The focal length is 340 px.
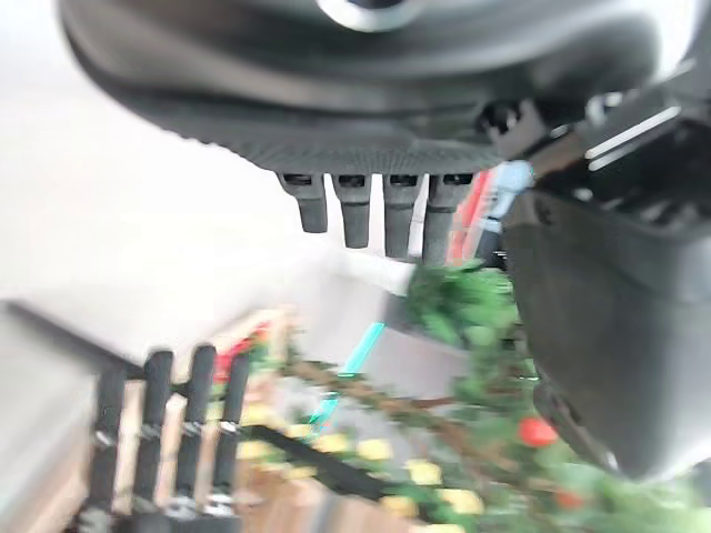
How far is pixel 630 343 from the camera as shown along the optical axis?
0.225 ft

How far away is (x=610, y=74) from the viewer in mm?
52

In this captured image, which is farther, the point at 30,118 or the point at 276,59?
the point at 30,118

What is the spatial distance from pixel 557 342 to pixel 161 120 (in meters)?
0.10

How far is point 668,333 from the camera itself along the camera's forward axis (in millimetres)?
63

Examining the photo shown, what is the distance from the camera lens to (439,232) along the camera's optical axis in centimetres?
14.8

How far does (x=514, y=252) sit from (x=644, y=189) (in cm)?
3.2

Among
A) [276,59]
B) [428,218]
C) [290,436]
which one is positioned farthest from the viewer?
[290,436]

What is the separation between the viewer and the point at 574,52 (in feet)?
0.16

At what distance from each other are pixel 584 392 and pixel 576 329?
18 millimetres

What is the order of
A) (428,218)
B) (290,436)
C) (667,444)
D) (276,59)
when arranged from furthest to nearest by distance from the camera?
1. (290,436)
2. (428,218)
3. (667,444)
4. (276,59)

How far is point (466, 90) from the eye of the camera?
5.2 cm

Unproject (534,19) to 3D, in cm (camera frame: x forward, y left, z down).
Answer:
(4.4, -2.1, -3.4)

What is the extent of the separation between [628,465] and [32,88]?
0.82 meters

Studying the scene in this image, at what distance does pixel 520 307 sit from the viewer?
0.09 m

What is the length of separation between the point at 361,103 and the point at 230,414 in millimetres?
228

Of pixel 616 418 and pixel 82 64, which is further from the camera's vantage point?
pixel 616 418

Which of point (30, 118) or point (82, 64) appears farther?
point (30, 118)

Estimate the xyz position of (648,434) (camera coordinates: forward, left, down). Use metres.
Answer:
(0.072, -0.059, 0.033)

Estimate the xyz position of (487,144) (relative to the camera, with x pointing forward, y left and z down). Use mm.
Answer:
(65, -22, -26)

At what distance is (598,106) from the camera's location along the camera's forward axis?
5.6 cm

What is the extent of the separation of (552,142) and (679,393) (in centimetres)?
5.5

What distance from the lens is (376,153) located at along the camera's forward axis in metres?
0.07
